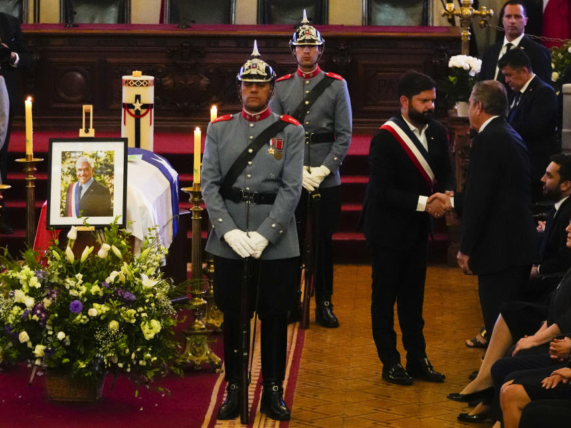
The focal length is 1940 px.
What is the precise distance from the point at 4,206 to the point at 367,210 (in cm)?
601

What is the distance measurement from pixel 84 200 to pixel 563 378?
3.19 metres

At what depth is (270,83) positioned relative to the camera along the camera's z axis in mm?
8771

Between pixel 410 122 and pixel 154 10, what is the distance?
13.7m

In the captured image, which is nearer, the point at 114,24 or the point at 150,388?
the point at 150,388

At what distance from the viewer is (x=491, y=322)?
31.4 feet

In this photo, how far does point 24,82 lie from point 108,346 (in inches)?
391

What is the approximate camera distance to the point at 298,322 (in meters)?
12.1

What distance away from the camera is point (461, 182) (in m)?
15.2

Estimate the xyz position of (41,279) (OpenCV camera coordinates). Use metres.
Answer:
(-1.13, 0.31, 9.02)

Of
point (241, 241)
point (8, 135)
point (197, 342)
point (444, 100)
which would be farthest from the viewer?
point (444, 100)

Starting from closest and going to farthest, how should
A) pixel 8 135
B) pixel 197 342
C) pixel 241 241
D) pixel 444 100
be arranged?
pixel 241 241, pixel 197 342, pixel 8 135, pixel 444 100

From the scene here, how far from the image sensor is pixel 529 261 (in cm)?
922

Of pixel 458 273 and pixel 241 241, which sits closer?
pixel 241 241

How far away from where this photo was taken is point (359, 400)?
9.43m

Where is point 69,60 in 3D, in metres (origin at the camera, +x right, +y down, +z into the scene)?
(-2.05, -1.46, 18.47)

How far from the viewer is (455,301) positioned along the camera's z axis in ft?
43.1

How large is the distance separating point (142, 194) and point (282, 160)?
174cm

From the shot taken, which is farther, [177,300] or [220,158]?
[177,300]

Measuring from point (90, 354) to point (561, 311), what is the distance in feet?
6.90

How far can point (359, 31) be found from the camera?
18545mm

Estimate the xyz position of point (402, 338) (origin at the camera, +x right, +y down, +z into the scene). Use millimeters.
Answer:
(608, 644, 10067)

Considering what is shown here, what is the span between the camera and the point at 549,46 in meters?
20.7
